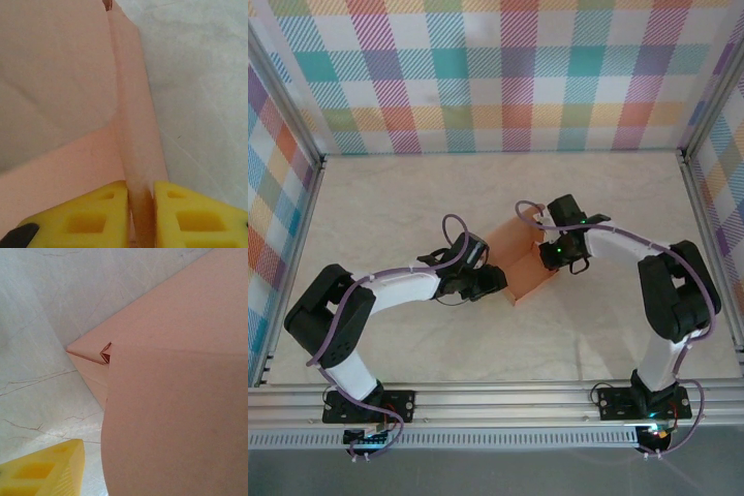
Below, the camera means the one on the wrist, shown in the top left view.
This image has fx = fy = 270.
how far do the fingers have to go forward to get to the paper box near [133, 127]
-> 10 millimeters
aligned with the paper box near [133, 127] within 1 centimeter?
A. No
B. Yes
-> A. No
